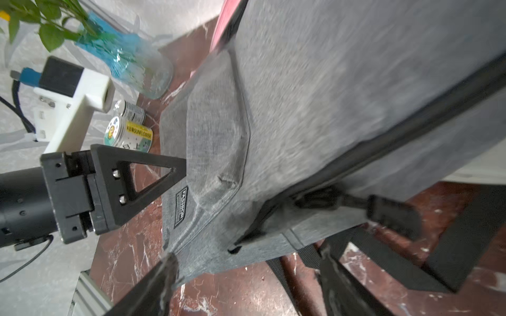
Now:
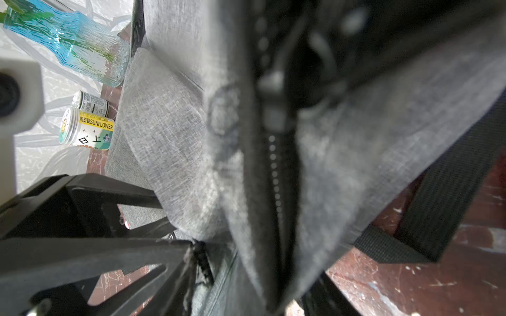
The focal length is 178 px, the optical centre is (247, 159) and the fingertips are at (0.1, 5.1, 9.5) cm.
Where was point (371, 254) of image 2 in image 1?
[401, 280]
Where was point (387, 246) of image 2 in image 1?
[416, 276]
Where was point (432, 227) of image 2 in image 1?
[452, 266]
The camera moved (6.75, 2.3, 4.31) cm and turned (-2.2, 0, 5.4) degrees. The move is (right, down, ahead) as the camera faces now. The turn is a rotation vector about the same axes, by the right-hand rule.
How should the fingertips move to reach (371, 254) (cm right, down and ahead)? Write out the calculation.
In image 1: (401, 280)
Lens distortion: small
Without the rotation = (401, 280) rotated by (2.2, 0, -5.4) degrees = (408, 256)
Disparity in x = 408 − 371 = 37 px
Pixels from centre = 408 − 247 = 161 px
Depth = (focal length × move right − pixels from centre × move ahead) ÷ disparity = (178 × 6.75 − 161 × 4.31) ÷ 37 = (1201.5 − 693.91) ÷ 37 = 507.59 ÷ 37 = 13.7 cm
Right of the camera ≈ 9.7 cm
Down from the camera ≈ 6.9 cm
Offset = (right, down, depth) − fingertips = (9.7, 6.9, 13.7) − (0.1, 5.1, 9.5) = (9.6, 1.8, 4.2) cm
Between the fingers? no
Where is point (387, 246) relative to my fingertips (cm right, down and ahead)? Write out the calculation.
In image 1: (416, 276)
Lens distortion: small
Without the rotation = (416, 276) rotated by (2.2, 0, -5.4) degrees = (422, 251)
Disparity in x = 422 − 387 = 35 px
Pixels from centre = 422 − 247 = 175 px
Depth = (focal length × move right − pixels from centre × move ahead) ÷ disparity = (178 × 6.75 − 175 × 4.31) ÷ 35 = (1201.5 − 754.25) ÷ 35 = 447.25 ÷ 35 = 12.8 cm
Right of the camera ≈ 10.2 cm
Down from the camera ≈ 5.8 cm
Offset = (right, down, depth) − fingertips = (10.2, 5.8, 12.8) − (0.1, 5.1, 9.5) = (10.1, 0.7, 3.3) cm
Between the fingers? no
